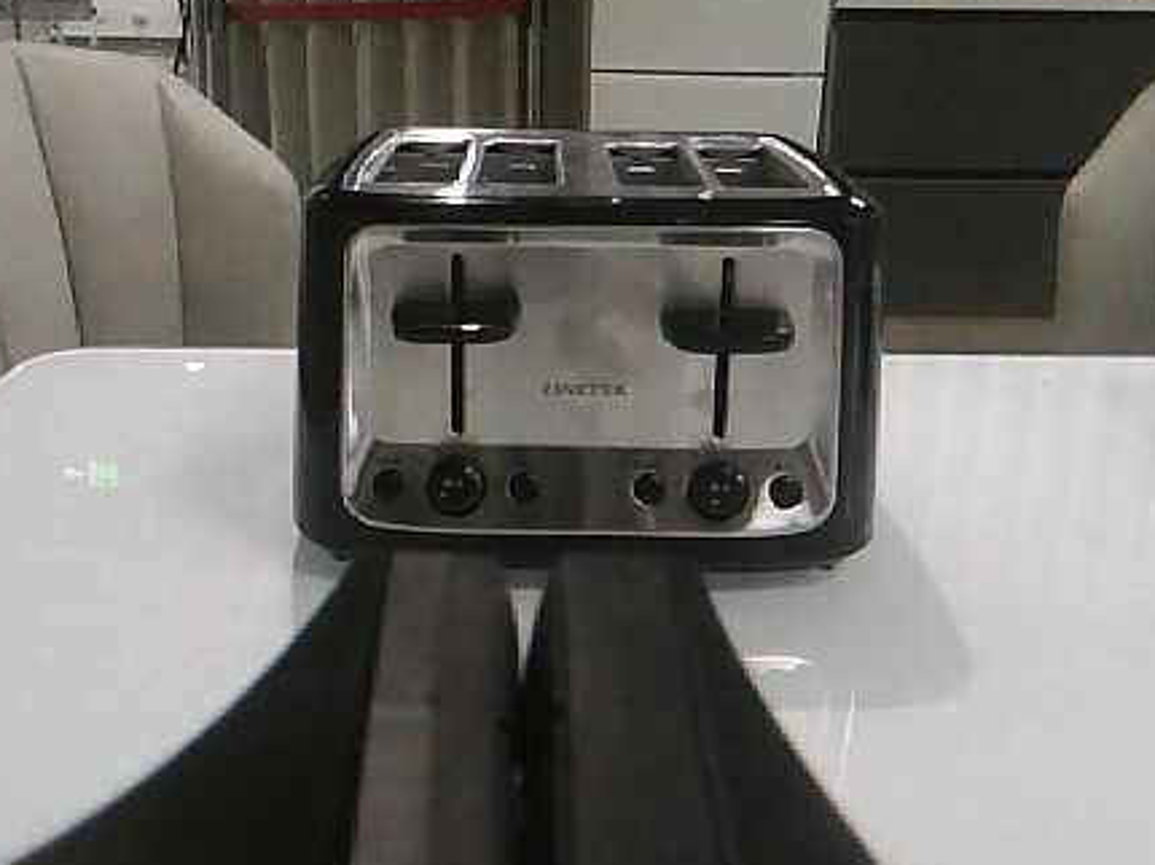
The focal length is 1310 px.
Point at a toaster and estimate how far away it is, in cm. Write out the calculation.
Position in the image: (576, 337)
Edge pixels: (298, 340), (875, 353)
Apparent span = sqrt((875 - 298)**2 + (353 - 340)**2) = 577 px
Physical span ~ 24.9 cm
Distance from the camera = focal length * physical span / apparent span = 1310 * 24.9 / 577 = 56.5 cm
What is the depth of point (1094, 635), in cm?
55.8
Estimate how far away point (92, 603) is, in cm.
57.1
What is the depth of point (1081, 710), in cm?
49.9
